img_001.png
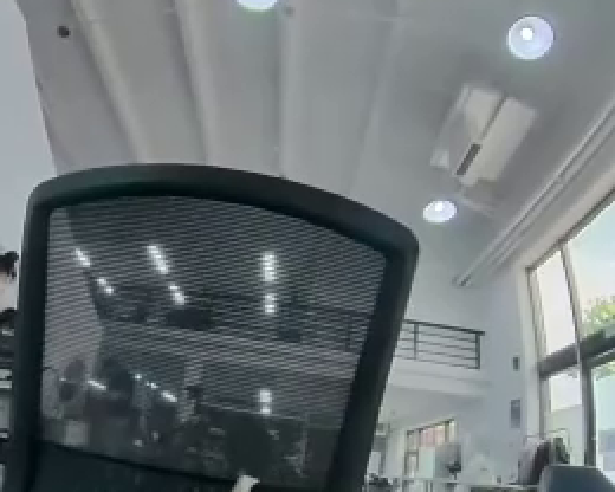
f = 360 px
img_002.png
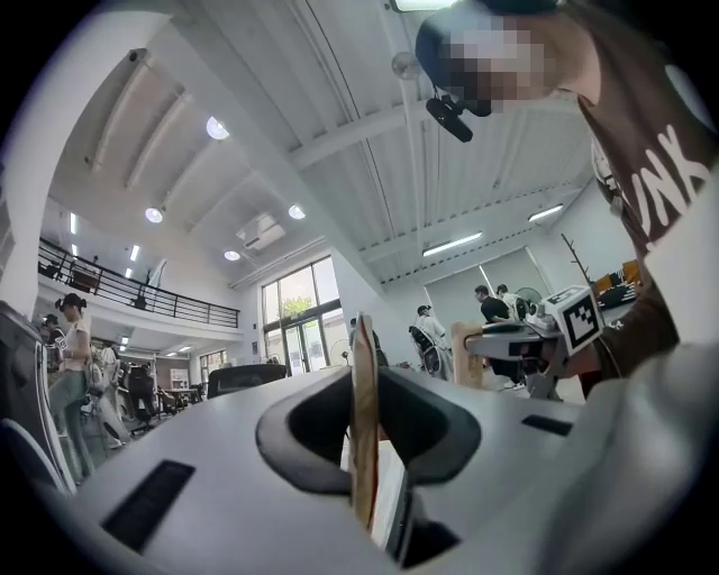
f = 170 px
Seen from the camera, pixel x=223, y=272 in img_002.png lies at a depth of 5.813 m.
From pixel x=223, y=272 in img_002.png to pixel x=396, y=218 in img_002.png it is 7.082 m.
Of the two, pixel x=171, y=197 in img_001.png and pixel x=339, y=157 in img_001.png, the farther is pixel x=339, y=157 in img_001.png.
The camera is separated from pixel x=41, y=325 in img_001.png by 0.366 m.
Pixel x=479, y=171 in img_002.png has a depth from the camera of 1.799 m.
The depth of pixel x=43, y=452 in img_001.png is 0.327 m.
